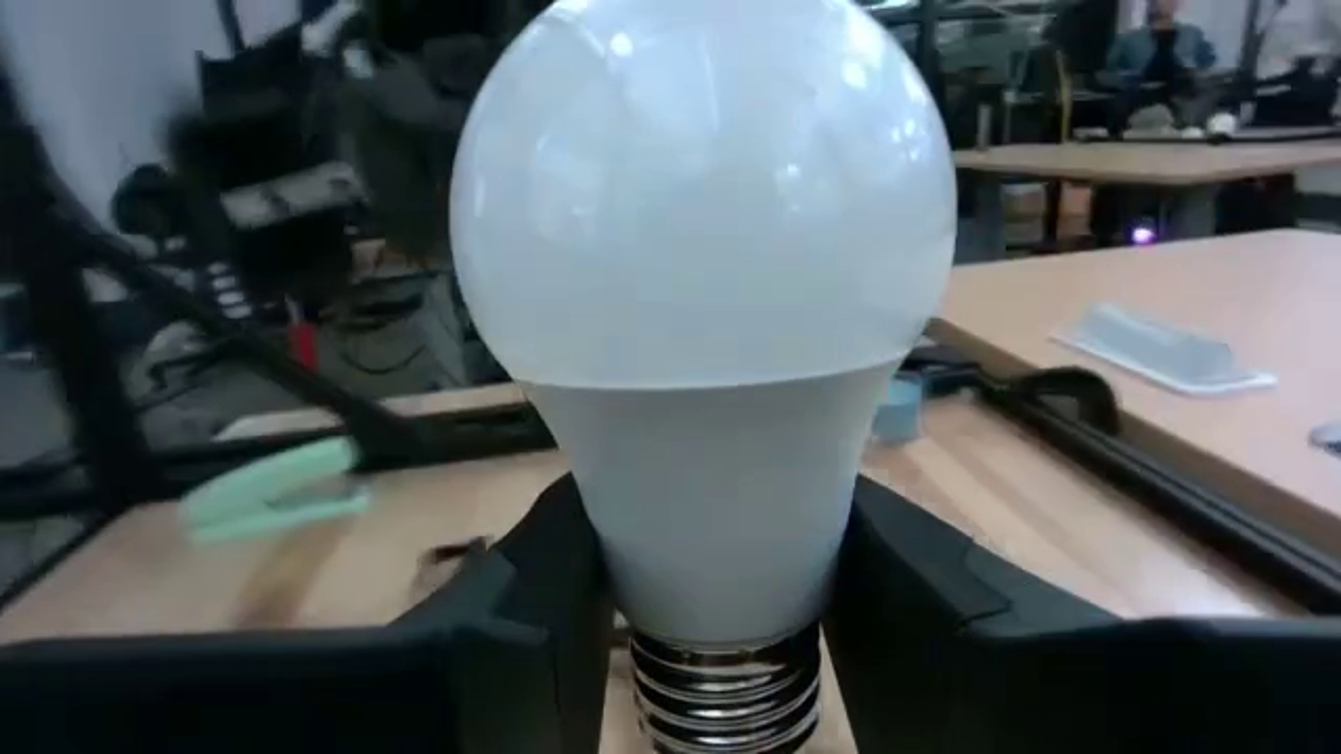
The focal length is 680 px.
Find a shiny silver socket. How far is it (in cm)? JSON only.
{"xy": [728, 700], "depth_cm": 8.7}
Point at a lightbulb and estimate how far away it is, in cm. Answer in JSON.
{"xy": [705, 179], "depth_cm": 6.3}
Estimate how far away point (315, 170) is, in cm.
22.2
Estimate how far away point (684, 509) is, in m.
0.076
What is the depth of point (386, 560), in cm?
43.8
